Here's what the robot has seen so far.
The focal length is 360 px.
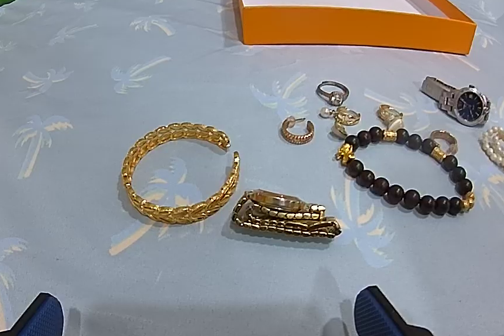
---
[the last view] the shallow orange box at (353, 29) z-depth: 24.0 cm
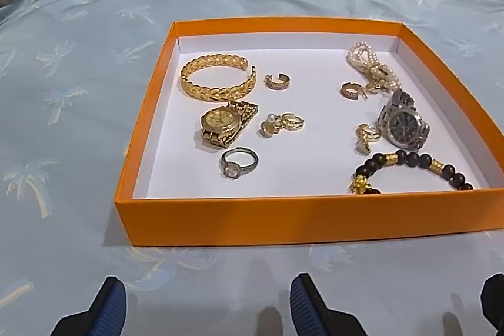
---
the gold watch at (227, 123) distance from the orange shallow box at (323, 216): 8.6 cm
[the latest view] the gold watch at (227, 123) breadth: 2.2 cm
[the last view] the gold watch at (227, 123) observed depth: 20.3 cm
